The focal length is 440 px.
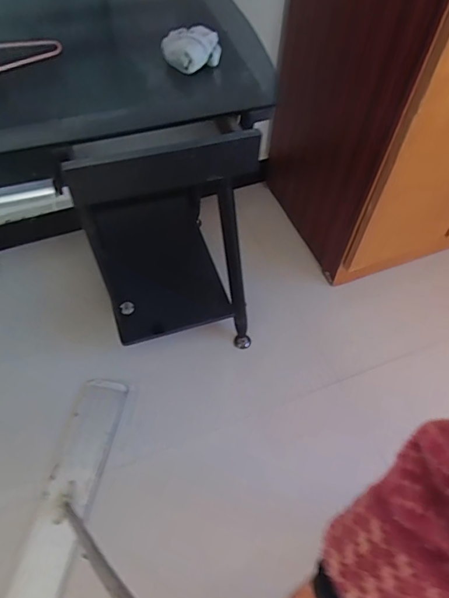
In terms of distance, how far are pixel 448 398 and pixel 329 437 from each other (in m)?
0.342

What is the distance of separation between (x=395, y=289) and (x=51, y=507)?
108.7cm

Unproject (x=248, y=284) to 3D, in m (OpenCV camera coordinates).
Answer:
(0.068, -0.041, 1.265)

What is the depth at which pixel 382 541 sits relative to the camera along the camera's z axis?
0.280m

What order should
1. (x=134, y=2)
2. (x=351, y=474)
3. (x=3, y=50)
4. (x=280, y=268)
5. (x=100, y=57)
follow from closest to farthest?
(x=3, y=50), (x=134, y=2), (x=100, y=57), (x=351, y=474), (x=280, y=268)

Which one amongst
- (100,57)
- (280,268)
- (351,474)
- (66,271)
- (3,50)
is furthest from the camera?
(66,271)

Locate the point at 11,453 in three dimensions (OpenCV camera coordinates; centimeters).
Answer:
(-70.7, 51.3, 146.1)

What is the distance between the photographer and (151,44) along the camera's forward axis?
100.2 centimetres

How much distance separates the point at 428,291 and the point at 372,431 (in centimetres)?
46.5

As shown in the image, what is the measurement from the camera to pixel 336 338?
1.265 metres

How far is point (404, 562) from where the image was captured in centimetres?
26.9

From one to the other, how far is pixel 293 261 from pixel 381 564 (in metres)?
1.135

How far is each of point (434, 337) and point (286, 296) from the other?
0.446m

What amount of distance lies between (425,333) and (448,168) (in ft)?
1.558

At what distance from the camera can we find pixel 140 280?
3.820ft

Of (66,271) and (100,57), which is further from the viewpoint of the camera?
(66,271)

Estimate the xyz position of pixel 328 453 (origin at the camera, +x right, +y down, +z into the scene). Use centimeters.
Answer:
(28.6, 42.4, 120.6)

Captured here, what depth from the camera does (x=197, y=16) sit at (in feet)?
2.867

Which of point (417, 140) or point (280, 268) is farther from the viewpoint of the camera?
point (280, 268)

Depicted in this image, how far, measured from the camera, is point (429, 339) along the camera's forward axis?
1274 millimetres

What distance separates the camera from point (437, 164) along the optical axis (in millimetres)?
1026

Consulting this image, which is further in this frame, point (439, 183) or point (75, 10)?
point (439, 183)

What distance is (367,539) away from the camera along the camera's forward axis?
0.937 feet
